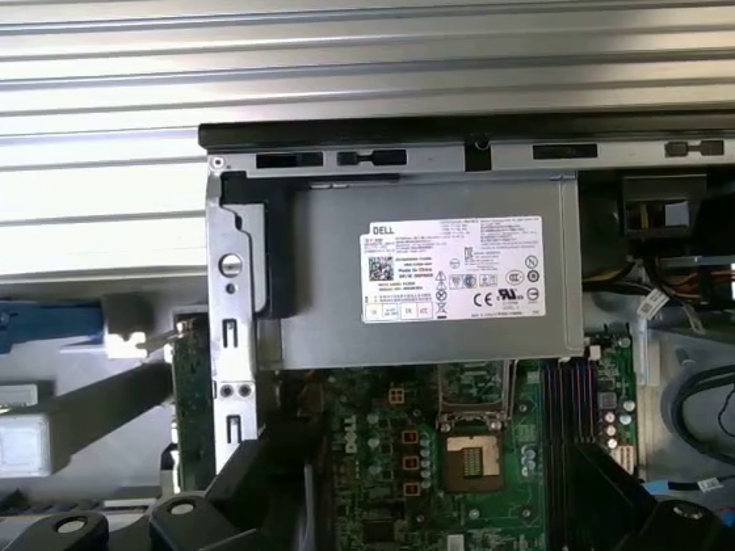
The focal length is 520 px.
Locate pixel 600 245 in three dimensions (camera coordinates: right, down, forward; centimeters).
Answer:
(16.9, -2.1, 37.0)

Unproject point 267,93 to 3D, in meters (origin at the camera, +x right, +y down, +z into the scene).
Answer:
(-0.072, -0.131, 0.378)

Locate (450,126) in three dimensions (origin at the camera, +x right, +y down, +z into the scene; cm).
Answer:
(3.4, -6.0, 21.0)

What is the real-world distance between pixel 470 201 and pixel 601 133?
5.9cm

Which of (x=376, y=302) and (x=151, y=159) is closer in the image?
(x=376, y=302)

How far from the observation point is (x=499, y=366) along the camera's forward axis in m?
0.359

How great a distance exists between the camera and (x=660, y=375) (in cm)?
37.1

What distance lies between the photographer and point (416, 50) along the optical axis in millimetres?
375

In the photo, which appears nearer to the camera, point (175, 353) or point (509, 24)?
point (175, 353)

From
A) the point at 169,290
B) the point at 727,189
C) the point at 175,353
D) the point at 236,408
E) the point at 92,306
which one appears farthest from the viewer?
the point at 169,290

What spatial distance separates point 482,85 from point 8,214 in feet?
1.170

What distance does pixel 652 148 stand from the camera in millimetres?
209

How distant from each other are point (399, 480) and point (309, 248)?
0.706ft

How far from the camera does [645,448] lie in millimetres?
370

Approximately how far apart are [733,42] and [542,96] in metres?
0.145

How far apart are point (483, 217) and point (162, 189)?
257 mm

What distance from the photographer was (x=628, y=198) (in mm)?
220

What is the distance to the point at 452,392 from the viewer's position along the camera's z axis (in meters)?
0.360

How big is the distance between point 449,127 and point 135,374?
0.260 meters

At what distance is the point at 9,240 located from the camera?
0.381 m

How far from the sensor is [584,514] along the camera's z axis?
131 mm

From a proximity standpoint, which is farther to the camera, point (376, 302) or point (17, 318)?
point (17, 318)

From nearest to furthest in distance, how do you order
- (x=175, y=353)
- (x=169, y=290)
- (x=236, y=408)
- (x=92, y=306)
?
(x=236, y=408) < (x=175, y=353) < (x=92, y=306) < (x=169, y=290)
